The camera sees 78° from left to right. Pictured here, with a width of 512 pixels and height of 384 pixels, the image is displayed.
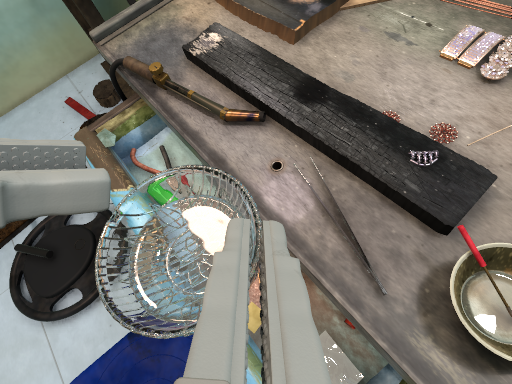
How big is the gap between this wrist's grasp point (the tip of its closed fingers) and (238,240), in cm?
2.9

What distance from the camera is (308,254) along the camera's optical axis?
25.3cm

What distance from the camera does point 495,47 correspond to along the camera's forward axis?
1.038 ft

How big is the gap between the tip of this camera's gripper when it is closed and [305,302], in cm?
6.9

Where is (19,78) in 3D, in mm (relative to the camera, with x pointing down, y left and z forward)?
(-589, 1228, 1651)

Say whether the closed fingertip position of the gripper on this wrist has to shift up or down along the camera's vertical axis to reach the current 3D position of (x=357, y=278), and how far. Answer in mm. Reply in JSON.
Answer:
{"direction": "down", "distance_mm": 43}

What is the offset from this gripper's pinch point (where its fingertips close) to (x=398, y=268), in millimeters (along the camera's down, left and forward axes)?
(35, -106, 68)

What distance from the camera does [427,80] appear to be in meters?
0.313

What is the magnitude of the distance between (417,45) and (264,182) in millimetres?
225

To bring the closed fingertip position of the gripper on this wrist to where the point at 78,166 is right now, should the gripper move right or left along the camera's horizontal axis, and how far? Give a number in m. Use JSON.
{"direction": "left", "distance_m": 0.092}

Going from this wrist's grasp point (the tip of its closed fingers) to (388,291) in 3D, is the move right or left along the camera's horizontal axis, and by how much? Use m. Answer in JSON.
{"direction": "right", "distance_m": 0.096}

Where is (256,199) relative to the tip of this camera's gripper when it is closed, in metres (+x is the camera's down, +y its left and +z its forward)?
(-0.015, -0.001, 0.119)

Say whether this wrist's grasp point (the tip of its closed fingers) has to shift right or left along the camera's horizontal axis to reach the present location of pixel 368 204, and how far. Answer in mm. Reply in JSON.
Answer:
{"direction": "right", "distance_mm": 94}

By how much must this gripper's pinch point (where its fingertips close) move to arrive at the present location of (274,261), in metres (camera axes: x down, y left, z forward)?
(0.005, -0.008, -0.043)

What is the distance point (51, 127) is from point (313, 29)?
162.5 cm

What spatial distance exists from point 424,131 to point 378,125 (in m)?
0.046

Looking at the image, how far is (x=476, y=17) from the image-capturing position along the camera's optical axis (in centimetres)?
34.1

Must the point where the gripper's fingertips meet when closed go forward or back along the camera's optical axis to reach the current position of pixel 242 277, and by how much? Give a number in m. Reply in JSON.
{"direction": "back", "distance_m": 0.054}

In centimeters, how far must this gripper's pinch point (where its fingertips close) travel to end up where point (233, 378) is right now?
9.6

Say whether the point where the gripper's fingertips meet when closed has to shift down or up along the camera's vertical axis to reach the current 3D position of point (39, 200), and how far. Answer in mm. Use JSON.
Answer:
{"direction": "up", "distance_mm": 19}
